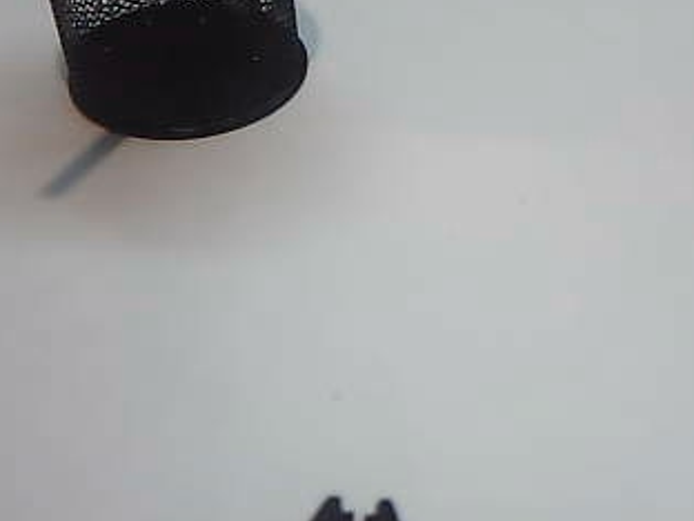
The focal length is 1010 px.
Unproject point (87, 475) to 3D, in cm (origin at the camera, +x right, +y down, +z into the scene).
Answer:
(-6.0, 4.9, 25.2)

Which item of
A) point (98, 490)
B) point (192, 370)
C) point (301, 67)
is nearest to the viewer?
point (98, 490)

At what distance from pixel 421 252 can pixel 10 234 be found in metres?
0.122

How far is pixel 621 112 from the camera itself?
345 mm

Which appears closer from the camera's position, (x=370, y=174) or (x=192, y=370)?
(x=192, y=370)

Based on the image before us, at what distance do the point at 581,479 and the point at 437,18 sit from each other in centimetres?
21.5

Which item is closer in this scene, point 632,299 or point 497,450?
point 497,450

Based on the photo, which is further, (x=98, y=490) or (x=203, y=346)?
(x=203, y=346)

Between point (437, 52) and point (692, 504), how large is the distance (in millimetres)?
202

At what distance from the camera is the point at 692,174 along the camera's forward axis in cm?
31.9

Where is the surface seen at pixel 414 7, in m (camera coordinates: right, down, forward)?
(0.027, -0.102, 0.403)

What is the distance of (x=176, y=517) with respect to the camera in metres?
0.242

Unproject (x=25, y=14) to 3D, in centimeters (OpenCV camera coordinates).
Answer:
(-12.6, -9.8, 40.9)

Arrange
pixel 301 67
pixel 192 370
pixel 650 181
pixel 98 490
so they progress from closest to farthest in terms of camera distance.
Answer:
1. pixel 98 490
2. pixel 192 370
3. pixel 650 181
4. pixel 301 67

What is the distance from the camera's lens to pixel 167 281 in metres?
0.297

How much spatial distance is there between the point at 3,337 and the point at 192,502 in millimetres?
77

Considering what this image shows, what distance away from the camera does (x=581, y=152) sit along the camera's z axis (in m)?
0.330

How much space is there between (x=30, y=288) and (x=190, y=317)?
4.7 centimetres

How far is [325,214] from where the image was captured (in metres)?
0.314

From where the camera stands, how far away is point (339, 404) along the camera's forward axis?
262 mm

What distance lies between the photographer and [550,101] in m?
0.352

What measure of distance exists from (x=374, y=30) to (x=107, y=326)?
0.167 meters

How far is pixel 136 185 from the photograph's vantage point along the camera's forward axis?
32.8cm
